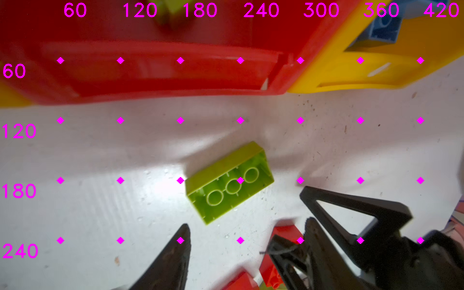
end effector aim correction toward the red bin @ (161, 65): 2.9 centimeters to the left, 8.4 centimeters up.
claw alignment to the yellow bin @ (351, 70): 7.5 centimeters to the right, 8.0 centimeters up.
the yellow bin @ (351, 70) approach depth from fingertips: 4.7 centimeters.
